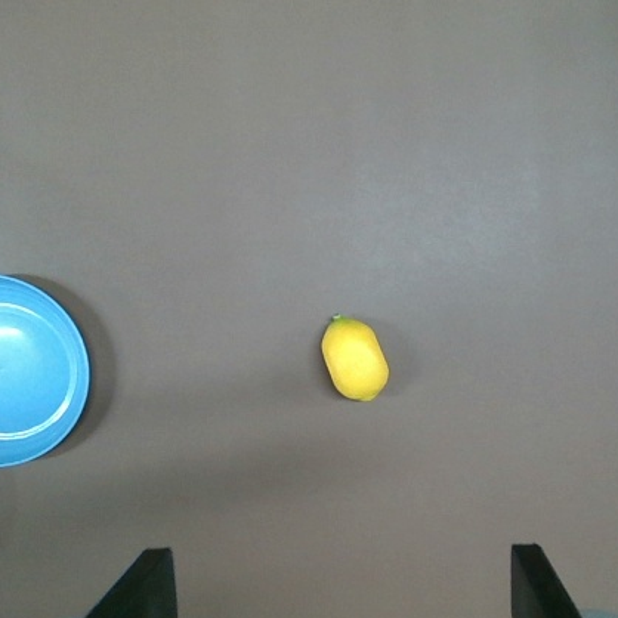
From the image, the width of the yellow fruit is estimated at 56 millimetres.
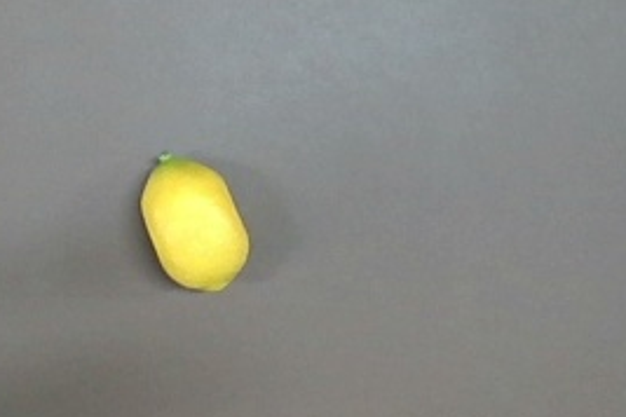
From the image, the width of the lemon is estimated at 56 millimetres.
